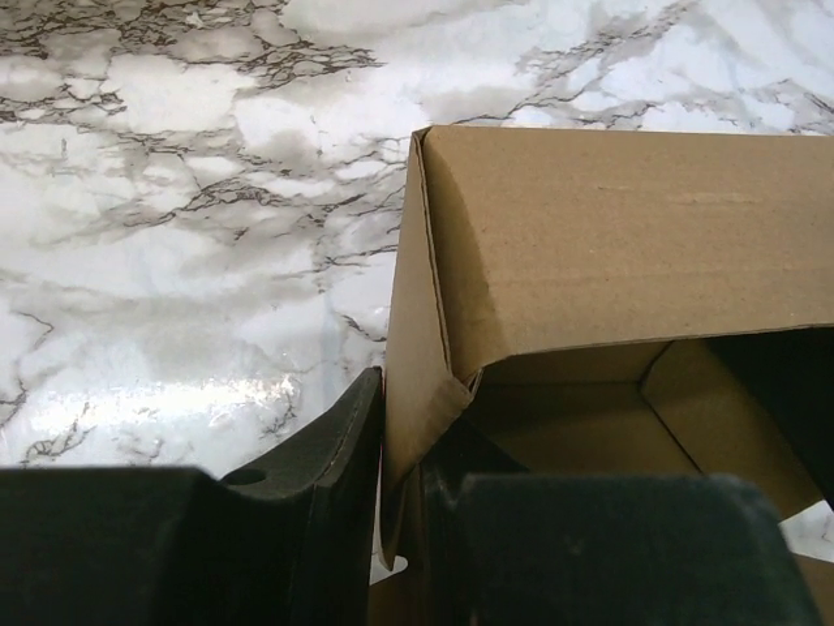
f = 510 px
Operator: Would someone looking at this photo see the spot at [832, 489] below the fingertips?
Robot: Yes.
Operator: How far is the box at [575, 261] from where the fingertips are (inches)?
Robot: Around 3.1 inches.
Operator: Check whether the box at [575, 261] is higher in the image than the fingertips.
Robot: Yes.
